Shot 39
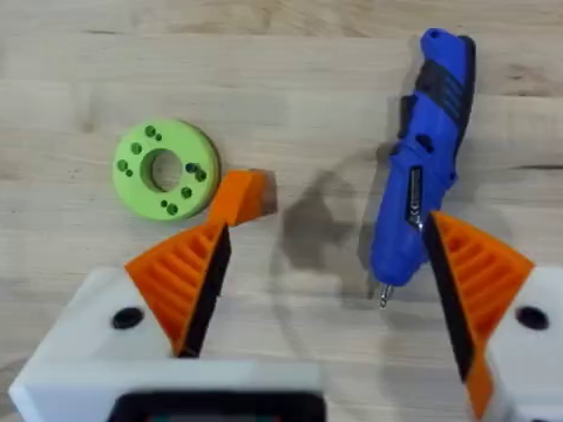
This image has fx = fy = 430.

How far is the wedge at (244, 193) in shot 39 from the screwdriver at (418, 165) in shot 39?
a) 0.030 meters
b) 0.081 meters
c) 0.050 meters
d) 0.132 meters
d
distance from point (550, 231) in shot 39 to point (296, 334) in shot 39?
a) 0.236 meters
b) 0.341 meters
a
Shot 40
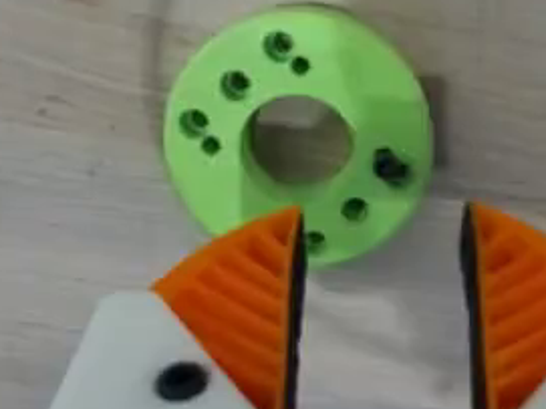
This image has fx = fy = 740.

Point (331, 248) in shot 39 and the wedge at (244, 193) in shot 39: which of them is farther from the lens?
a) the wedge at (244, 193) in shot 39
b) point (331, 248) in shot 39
b
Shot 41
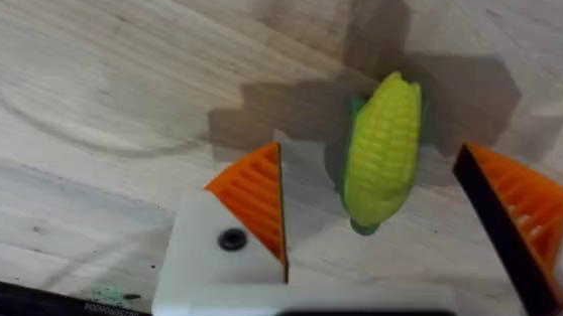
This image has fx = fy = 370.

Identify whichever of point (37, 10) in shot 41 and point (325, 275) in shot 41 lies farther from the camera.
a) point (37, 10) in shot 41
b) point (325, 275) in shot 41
b
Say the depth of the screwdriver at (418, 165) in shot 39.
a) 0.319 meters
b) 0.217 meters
a
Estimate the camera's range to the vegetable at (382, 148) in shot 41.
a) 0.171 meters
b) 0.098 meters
a
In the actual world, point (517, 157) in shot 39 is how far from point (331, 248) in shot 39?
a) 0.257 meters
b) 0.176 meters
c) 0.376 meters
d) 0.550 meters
b
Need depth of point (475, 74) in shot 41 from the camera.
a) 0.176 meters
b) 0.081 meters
a
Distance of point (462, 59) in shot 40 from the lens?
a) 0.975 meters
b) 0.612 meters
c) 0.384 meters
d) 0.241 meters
d
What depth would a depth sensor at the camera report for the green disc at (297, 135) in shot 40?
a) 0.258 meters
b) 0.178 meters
a
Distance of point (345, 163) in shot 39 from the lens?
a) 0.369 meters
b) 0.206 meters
a
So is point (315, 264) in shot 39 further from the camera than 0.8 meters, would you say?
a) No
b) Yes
a
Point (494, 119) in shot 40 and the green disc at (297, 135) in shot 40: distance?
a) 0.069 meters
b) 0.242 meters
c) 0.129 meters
a
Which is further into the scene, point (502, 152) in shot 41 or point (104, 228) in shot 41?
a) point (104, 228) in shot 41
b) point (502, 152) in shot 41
a
